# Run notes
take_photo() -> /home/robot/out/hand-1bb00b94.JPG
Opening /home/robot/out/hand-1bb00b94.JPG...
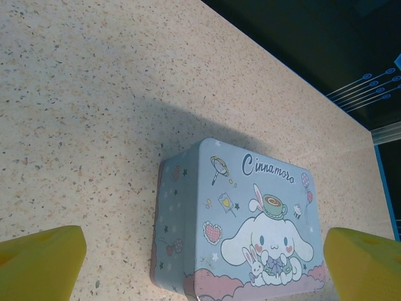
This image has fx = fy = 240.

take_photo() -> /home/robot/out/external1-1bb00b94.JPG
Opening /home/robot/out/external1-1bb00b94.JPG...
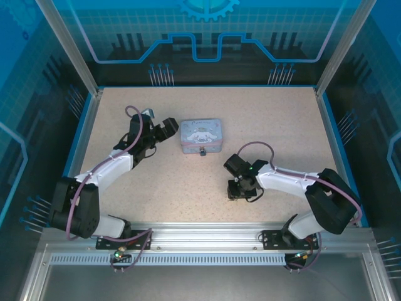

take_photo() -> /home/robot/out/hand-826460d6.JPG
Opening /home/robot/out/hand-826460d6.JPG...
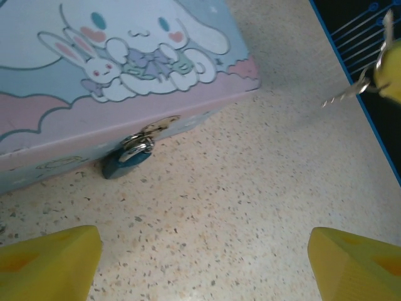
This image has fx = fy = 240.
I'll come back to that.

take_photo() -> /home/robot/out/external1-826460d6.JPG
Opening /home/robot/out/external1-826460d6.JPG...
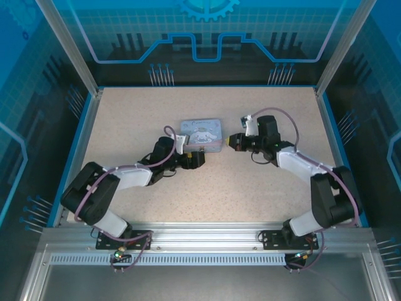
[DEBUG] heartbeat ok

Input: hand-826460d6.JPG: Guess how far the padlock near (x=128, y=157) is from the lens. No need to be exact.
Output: 5 in
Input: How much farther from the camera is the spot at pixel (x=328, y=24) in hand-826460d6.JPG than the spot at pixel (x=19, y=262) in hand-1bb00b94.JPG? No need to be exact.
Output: 22 in
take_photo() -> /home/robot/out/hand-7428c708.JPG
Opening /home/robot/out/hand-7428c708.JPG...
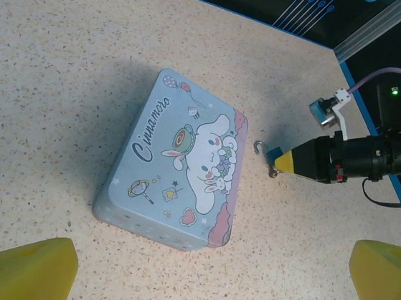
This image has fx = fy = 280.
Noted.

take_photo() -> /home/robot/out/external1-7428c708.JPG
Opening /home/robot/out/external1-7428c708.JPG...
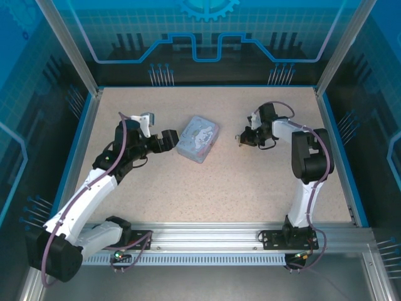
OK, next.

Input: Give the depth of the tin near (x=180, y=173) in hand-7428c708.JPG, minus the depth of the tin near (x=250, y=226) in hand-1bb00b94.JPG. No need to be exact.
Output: 3 in
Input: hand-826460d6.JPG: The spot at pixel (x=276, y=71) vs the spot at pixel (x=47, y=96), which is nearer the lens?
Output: The spot at pixel (x=47, y=96)
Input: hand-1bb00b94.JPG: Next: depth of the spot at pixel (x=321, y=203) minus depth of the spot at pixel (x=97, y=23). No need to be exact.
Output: 7 in
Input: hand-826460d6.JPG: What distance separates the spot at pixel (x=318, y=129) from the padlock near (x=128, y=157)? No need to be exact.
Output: 13 in
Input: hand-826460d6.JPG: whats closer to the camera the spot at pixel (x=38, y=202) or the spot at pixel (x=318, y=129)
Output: The spot at pixel (x=38, y=202)
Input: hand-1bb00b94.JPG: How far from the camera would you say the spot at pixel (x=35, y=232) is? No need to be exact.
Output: 7 in
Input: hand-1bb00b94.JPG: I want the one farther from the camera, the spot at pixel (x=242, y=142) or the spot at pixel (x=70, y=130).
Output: The spot at pixel (x=242, y=142)
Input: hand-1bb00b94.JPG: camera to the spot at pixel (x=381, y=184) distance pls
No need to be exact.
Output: 26 in
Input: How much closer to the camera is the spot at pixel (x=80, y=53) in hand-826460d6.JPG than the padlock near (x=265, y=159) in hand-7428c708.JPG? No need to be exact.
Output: 15 in
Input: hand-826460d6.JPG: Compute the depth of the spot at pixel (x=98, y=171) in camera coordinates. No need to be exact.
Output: 6 in
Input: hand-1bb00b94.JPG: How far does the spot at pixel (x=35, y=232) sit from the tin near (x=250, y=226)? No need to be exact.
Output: 7 in
